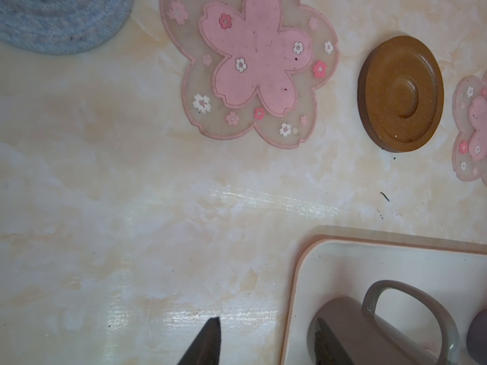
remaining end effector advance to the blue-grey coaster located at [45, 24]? 11.4cm
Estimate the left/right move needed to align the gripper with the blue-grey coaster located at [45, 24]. Left 14.2cm
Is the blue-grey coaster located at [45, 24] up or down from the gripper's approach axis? Up
